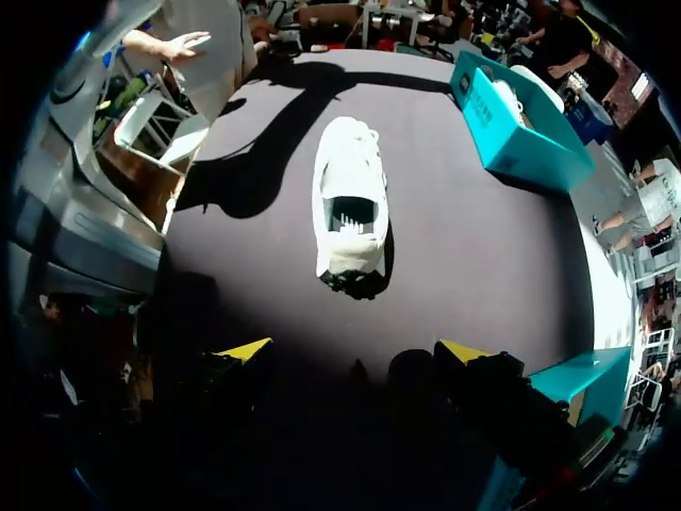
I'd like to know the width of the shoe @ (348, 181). 8.7 cm
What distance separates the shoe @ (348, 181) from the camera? 25.2 cm
